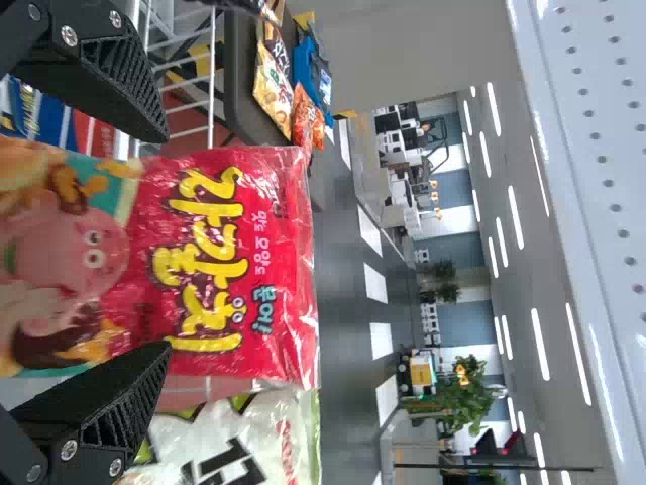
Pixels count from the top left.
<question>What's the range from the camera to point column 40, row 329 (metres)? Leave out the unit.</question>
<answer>0.210</answer>
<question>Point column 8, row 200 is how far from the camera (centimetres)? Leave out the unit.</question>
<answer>21.5</answer>
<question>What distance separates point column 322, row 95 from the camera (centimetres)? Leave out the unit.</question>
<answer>164.2</answer>
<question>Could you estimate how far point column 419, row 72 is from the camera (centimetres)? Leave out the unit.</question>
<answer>202.5</answer>
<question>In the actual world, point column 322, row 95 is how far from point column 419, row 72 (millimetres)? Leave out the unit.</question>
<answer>675</answer>
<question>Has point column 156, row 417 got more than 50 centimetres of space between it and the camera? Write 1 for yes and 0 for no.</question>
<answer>0</answer>
